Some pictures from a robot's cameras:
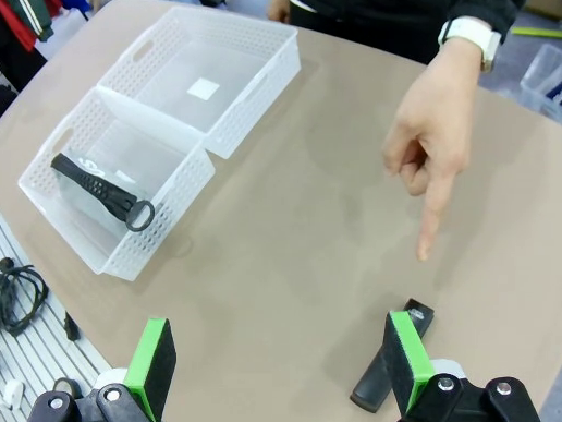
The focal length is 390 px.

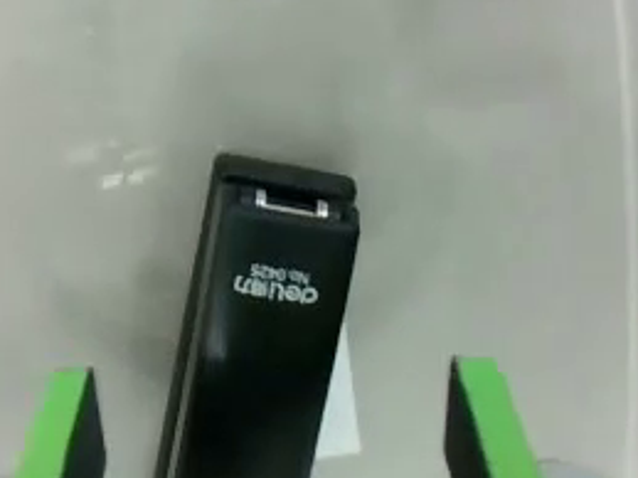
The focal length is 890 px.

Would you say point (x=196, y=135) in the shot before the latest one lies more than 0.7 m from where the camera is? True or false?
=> False
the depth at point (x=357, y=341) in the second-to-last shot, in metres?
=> About 0.402 m
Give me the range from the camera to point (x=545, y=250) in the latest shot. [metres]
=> About 0.218 m
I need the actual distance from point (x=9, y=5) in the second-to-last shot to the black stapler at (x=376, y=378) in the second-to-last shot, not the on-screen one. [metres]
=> About 1.962 m
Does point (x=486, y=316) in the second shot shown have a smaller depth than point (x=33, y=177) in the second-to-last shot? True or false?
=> True
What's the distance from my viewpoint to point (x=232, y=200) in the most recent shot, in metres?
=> About 0.176 m
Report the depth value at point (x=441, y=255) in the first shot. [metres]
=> About 0.417 m
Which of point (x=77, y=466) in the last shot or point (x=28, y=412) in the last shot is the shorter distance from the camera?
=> Point (x=77, y=466) in the last shot
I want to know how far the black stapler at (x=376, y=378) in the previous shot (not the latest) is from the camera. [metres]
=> About 0.362 m
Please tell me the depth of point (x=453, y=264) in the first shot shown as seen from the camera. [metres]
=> About 0.409 m
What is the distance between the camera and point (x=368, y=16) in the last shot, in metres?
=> About 0.194 m
